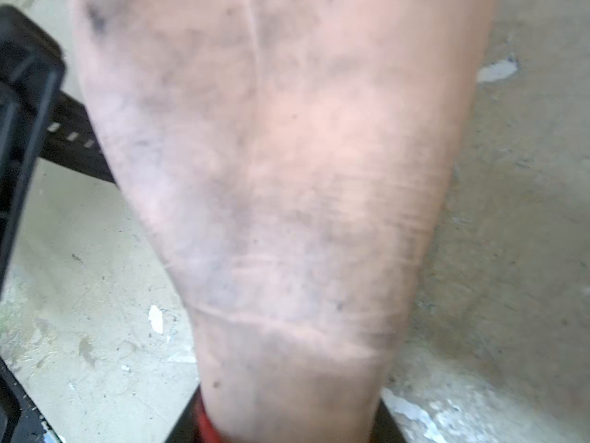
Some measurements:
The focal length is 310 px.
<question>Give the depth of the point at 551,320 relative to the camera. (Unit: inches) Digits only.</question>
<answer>5.2</answer>
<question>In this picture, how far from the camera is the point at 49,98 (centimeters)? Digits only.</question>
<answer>7.9</answer>
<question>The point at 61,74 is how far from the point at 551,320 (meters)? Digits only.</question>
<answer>0.187</answer>
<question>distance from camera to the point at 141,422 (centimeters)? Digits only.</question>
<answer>21.2</answer>
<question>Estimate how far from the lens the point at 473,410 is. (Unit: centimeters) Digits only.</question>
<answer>14.2</answer>
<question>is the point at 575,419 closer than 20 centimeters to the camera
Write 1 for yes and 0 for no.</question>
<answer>1</answer>
